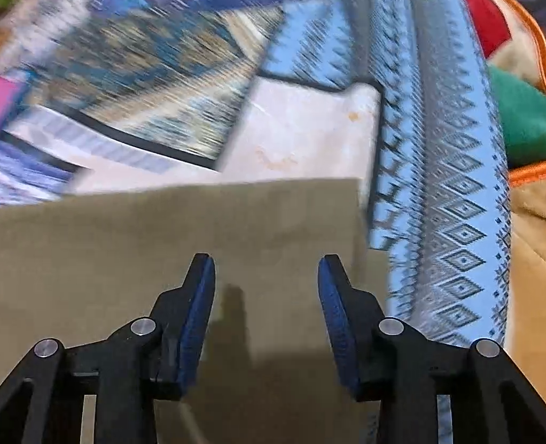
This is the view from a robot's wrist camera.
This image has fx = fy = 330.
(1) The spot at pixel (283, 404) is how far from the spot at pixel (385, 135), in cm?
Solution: I get 16.4 centimeters.
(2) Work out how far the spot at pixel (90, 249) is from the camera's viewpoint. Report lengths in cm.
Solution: Maybe 15.2 centimeters.
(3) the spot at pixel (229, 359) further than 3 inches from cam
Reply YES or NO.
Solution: YES
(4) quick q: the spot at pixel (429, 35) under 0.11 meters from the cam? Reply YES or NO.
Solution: NO
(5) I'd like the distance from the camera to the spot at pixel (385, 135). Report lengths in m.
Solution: I'd estimate 0.195 meters.
